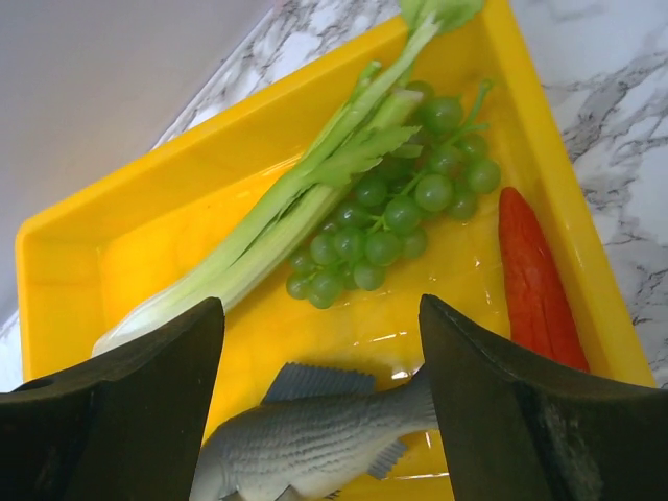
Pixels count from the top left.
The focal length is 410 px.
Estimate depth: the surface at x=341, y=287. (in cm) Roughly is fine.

24 centimetres

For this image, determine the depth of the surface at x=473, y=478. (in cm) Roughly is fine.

9 centimetres

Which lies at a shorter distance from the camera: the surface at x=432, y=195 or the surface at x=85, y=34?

The surface at x=432, y=195

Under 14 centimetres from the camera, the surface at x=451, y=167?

No

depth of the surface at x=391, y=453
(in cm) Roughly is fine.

21 centimetres

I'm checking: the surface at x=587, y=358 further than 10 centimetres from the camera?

Yes

